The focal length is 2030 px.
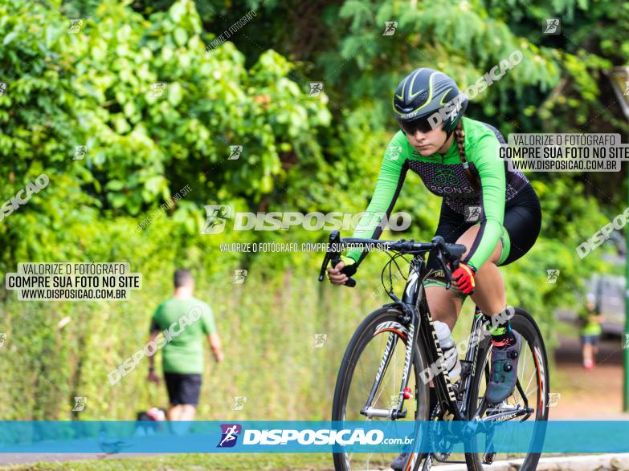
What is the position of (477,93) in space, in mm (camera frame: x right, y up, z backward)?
(1810, 1578, -22547)

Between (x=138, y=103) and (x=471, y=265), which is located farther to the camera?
(x=138, y=103)

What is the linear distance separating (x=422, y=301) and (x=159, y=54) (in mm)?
10551

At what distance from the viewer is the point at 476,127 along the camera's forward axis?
403 inches

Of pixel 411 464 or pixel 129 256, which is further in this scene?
pixel 129 256

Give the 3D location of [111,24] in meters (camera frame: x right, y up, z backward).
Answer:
(-1.94, 2.02, -19.41)

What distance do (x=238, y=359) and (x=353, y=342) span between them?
12309 millimetres

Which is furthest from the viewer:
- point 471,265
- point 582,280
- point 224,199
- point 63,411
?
point 582,280

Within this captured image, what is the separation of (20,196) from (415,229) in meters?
7.63

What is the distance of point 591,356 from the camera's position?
3816cm

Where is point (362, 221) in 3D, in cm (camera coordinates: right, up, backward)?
(25, 7, -1039)

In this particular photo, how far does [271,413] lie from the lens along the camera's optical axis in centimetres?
2189

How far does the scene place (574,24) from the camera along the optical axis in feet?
89.8

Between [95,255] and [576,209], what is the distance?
1290cm

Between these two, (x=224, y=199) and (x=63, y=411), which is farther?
(x=224, y=199)

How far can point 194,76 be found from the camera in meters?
20.2

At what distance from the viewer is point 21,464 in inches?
489

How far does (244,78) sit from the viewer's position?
2109 cm

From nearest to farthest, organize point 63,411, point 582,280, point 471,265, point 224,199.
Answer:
point 471,265
point 63,411
point 224,199
point 582,280

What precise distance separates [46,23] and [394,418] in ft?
29.9

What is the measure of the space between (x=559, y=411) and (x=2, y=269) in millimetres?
15218

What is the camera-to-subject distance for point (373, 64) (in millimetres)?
21859

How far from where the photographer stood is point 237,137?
68.5 feet
